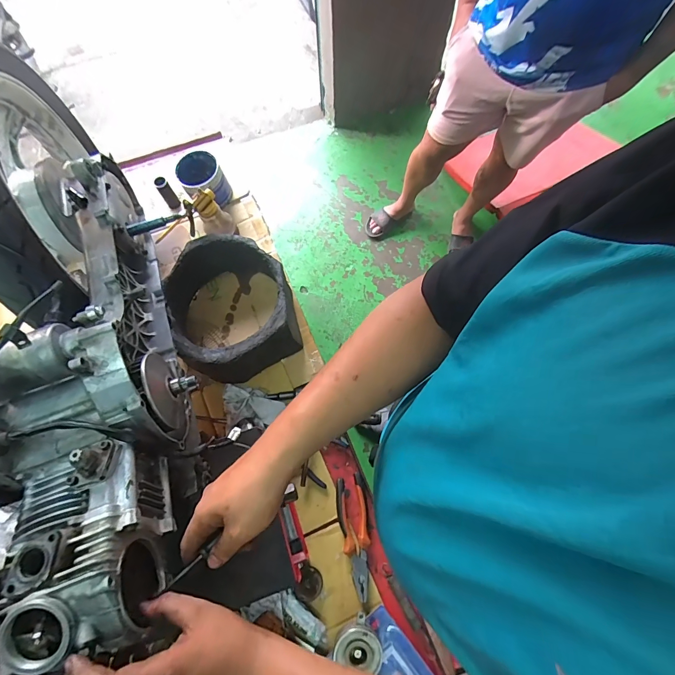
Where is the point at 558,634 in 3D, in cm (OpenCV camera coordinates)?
(11.3, 15.2, 18.5)

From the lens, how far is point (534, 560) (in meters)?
0.19

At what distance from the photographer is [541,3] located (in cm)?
74.4

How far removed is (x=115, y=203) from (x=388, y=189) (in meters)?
1.38

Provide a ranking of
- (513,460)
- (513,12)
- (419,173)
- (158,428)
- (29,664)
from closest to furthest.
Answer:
(513,460) → (29,664) → (158,428) → (513,12) → (419,173)

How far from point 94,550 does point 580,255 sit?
17.50 inches

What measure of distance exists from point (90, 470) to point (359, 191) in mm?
1648

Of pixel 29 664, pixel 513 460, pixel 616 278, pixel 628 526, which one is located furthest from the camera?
pixel 29 664

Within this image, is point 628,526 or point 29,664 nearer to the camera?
point 628,526

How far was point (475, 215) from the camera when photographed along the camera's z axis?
5.070 feet

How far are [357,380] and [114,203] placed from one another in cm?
49.4

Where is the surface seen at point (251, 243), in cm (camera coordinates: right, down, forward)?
(-17.4, -19.0, 72.9)

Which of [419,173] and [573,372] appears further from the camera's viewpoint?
[419,173]

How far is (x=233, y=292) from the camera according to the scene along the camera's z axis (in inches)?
32.45

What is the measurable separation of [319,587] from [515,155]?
1.24 meters

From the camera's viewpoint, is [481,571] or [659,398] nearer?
[659,398]

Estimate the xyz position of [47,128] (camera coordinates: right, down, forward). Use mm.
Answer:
(-504, -364, 630)

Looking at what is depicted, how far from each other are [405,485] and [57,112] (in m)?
0.84

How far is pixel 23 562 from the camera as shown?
322 millimetres

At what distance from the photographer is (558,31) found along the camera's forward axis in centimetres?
79.4

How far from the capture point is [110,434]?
0.39m

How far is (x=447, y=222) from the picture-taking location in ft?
5.49

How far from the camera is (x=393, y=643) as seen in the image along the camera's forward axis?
0.59 m
